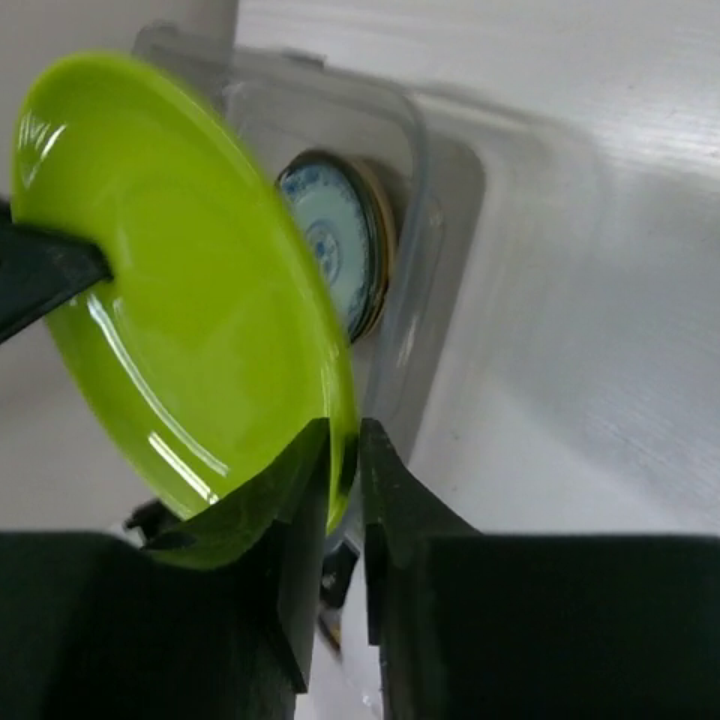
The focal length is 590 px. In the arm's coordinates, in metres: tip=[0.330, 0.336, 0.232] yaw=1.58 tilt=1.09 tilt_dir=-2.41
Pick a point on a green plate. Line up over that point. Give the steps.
Green plate: at (209, 351)
Going straight down, the gripper lands at: (707, 359)
Offset right in the image ≈ -0.065 m
Offset up in the image ≈ 0.015 m
Image right, in the arm's axes = (cos(yaw), sin(yaw)) = (cos(1.58), sin(1.58)) = (-0.009, 1.000)
Image up, in the arm's axes = (-sin(yaw), cos(yaw)) = (-1.000, -0.009)
Move = offset right * image right + offset up * image up = -0.065 * (-0.009, 1.000) + 0.015 * (-1.000, -0.009) = (-0.014, -0.065) m
Goal = tip + move = (0.330, 0.336) + (-0.014, -0.065) = (0.316, 0.271) m
Length of the move = sqrt((-0.014)^2 + (-0.065)^2) = 0.066 m
Lined up before moving (within 0.02 m)? 0.066 >= 0.02, so no
